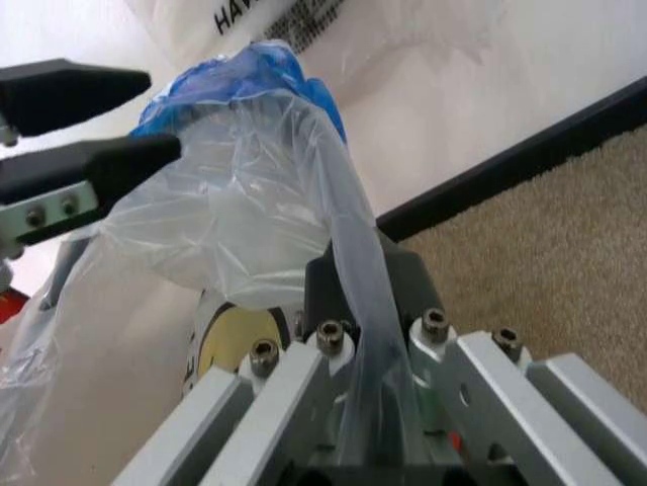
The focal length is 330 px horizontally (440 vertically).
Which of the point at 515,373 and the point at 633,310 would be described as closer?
the point at 515,373

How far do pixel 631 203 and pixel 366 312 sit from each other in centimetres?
41.6

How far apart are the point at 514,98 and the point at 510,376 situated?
0.38 m

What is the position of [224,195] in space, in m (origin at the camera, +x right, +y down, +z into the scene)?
(-0.045, -0.017, 0.154)

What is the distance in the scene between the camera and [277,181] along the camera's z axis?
0.479 ft

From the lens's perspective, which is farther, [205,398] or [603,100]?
[603,100]

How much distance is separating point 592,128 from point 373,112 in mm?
257

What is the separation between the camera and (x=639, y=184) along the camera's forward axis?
0.36m

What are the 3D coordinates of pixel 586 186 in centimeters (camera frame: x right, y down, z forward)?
(31.9, -5.3, 38.7)

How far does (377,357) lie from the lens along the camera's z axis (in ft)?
0.32

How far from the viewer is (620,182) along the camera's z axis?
1.206ft

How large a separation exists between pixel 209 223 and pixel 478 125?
0.36 meters

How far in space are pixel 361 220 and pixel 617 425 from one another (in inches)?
2.98

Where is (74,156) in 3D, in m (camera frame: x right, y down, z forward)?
(-0.101, -0.027, 0.133)

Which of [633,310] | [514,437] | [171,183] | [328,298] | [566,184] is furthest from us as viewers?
[566,184]

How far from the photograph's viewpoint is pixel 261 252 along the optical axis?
0.508ft

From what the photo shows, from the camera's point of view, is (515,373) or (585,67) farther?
(585,67)

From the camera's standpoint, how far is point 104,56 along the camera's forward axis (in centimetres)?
38.9

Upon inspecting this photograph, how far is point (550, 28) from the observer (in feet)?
1.08

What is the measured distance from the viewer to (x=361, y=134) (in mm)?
419

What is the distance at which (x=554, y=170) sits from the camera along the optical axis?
41.4cm

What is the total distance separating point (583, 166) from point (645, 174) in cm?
5.4

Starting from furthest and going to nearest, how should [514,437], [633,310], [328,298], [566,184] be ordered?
[566,184] > [633,310] > [328,298] > [514,437]
